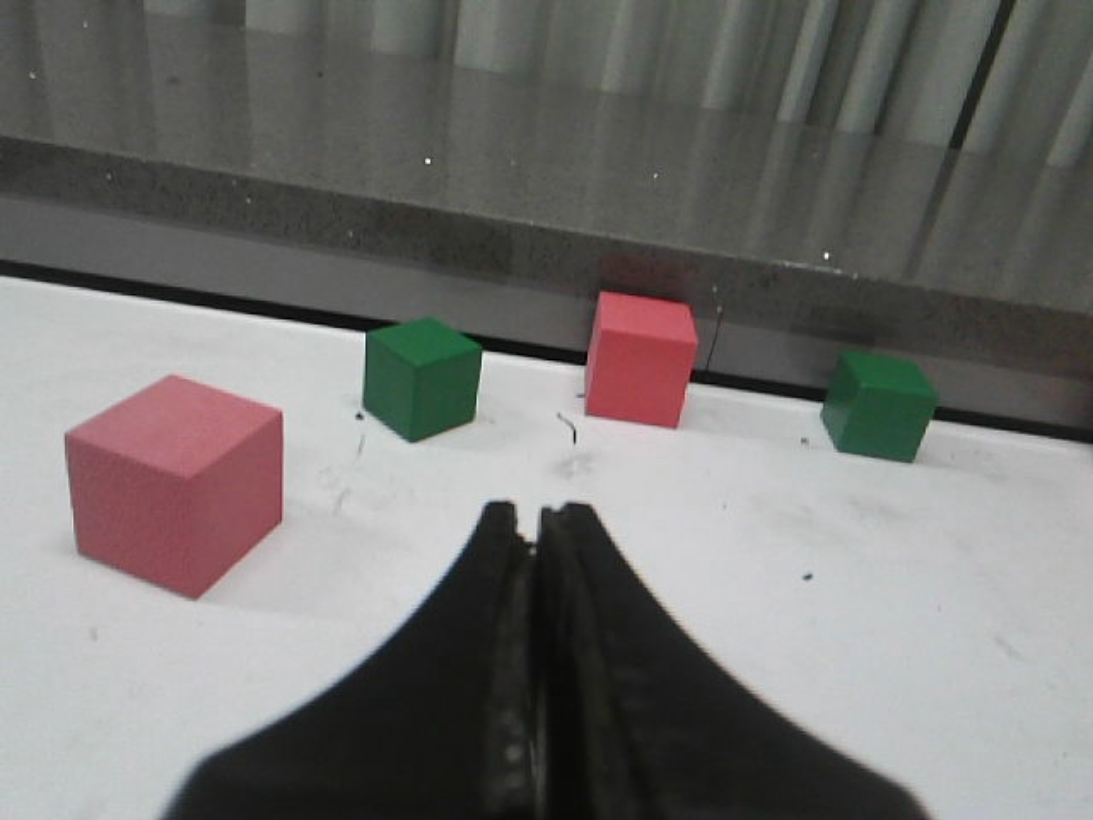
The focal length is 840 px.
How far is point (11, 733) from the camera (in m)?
0.28
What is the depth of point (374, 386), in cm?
47.3
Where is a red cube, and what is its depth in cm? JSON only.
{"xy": [173, 468], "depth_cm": 31.8}
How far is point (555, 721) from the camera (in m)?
0.10
